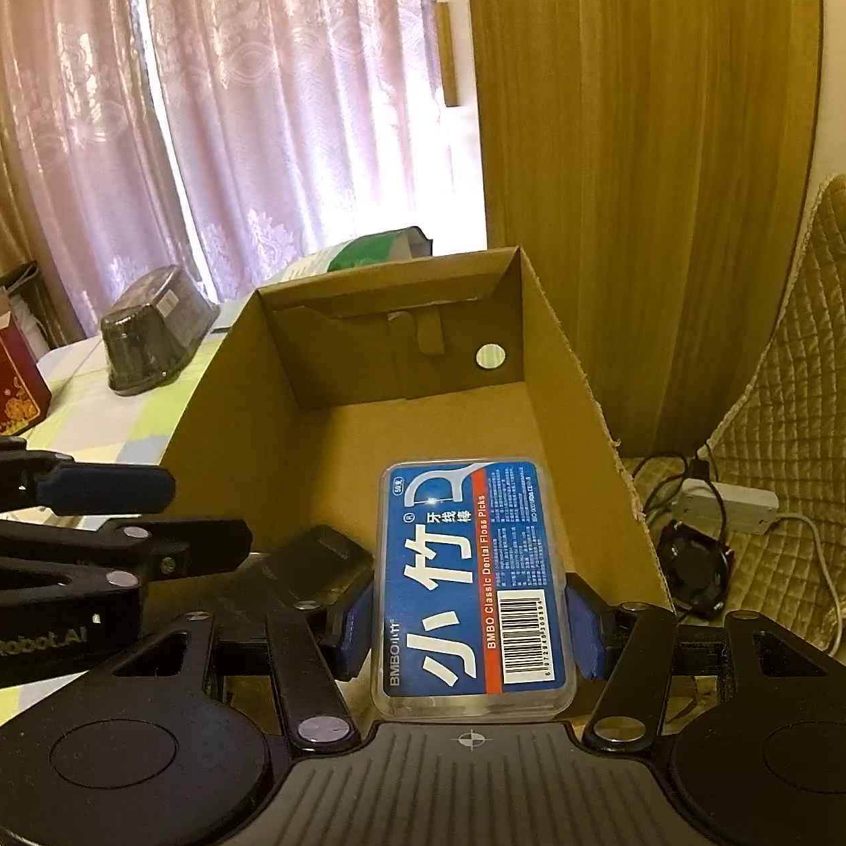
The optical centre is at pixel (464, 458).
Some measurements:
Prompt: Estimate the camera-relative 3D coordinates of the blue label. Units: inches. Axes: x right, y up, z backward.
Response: (0.0, -1.2, -5.0)

